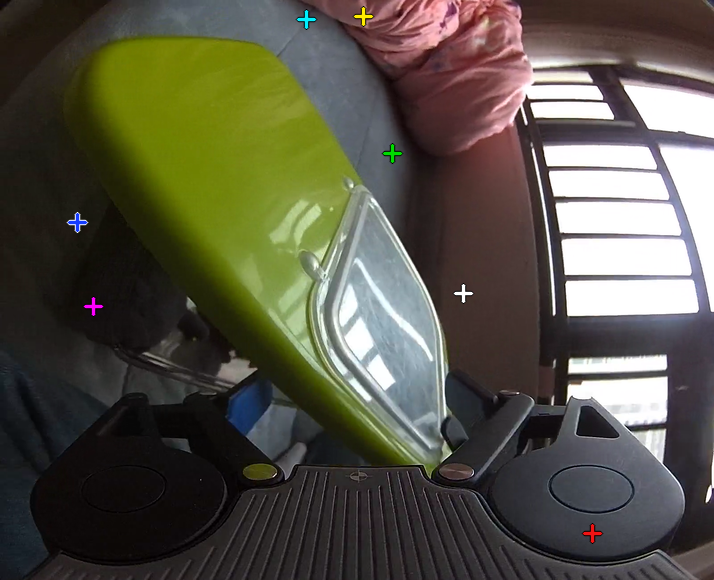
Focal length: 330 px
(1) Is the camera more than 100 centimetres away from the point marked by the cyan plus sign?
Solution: No.
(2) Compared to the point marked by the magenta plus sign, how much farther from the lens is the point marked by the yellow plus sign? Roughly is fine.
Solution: The point marked by the yellow plus sign sits deeper in the scene than the point marked by the magenta plus sign, by 24 centimetres.
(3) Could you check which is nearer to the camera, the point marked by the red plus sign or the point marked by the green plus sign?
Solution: Out of the point marked by the red plus sign and the point marked by the green plus sign, closest to the camera is the point marked by the red plus sign.
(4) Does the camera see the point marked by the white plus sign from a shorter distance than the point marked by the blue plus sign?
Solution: No.
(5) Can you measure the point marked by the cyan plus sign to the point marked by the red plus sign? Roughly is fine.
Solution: The straight-line distance between the point marked by the cyan plus sign and the point marked by the red plus sign is 72 centimetres.
